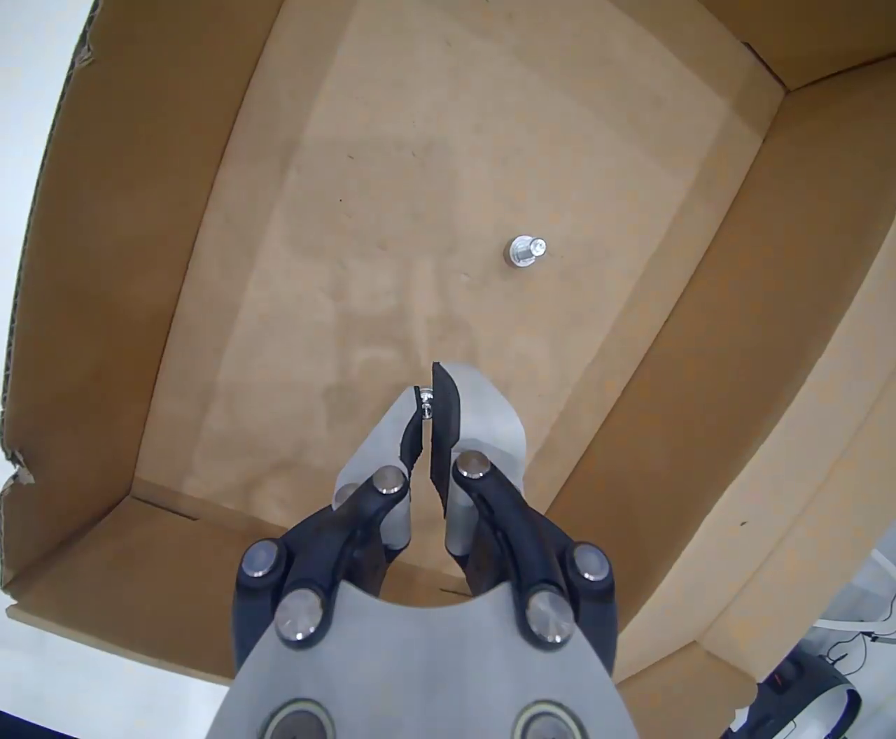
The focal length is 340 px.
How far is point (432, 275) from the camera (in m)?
0.15
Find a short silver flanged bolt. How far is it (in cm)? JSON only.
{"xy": [524, 250], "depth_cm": 14.3}
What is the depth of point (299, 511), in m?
0.17
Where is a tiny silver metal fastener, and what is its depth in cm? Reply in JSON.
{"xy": [424, 399], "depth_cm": 12.1}
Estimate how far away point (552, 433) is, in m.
0.18
